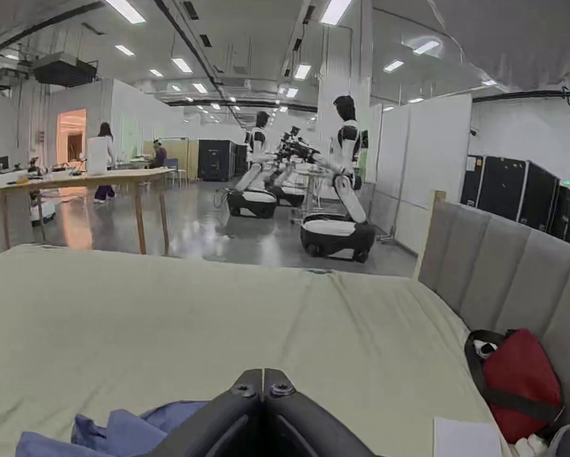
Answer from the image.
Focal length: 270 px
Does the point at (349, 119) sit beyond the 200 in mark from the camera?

No

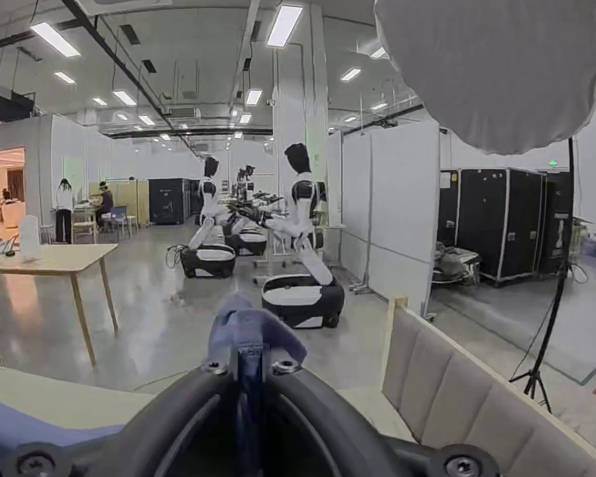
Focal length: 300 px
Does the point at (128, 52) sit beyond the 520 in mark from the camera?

No

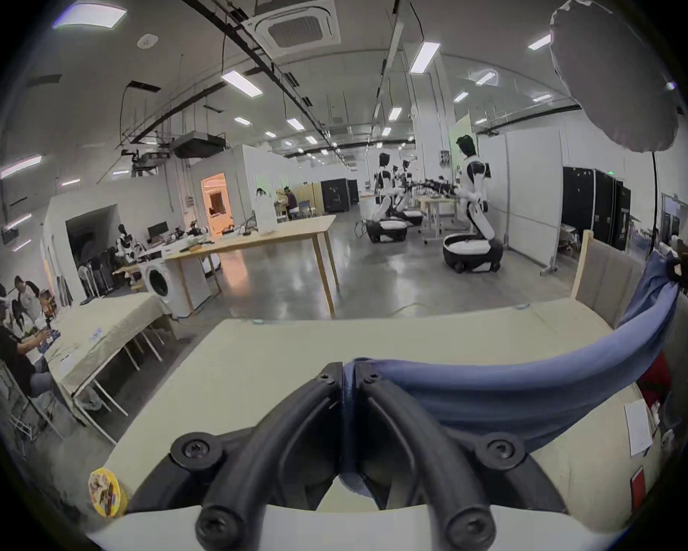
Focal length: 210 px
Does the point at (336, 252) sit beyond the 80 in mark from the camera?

Yes

